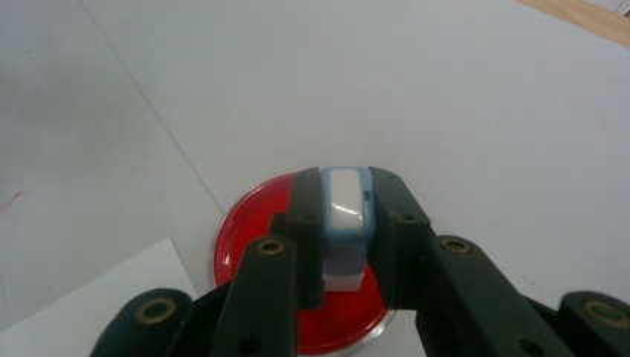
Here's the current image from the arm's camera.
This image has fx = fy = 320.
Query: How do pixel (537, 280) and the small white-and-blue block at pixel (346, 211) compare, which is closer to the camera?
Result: The small white-and-blue block at pixel (346, 211).
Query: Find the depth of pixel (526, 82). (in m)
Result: About 0.212 m.
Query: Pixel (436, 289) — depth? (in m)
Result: About 0.064 m.
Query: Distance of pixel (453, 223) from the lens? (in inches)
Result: About 6.0 in.
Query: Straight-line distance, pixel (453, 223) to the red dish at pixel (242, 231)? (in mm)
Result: About 98 mm.
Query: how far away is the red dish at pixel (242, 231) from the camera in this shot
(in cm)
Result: About 13.6 cm.
